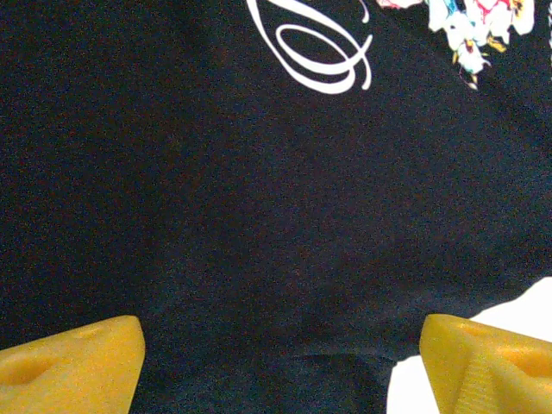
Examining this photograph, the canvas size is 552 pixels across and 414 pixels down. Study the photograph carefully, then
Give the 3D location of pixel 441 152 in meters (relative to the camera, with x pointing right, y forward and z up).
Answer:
(0.096, 0.197, 0.032)

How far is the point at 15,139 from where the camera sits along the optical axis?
0.110 m

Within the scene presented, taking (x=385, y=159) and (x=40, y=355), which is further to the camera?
(x=385, y=159)

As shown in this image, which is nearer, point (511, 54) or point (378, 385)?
point (378, 385)

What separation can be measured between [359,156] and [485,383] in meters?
0.120

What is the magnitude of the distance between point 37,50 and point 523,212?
11.22 inches

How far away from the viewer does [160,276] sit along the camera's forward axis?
130 mm

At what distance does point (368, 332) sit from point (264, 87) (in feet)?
0.429

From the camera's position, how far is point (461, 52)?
0.670 ft

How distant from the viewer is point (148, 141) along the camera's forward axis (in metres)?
0.128

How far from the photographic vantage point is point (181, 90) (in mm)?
132

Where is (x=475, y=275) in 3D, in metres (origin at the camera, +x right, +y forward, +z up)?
(0.126, 0.212, -0.044)

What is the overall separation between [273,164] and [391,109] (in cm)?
7.6

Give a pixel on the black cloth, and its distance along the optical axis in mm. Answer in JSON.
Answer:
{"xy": [259, 216], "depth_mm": 148}

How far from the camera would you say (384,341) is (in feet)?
0.586

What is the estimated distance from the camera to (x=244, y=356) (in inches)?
5.78

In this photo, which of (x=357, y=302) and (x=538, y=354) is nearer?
(x=538, y=354)

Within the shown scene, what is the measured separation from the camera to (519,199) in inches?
9.10
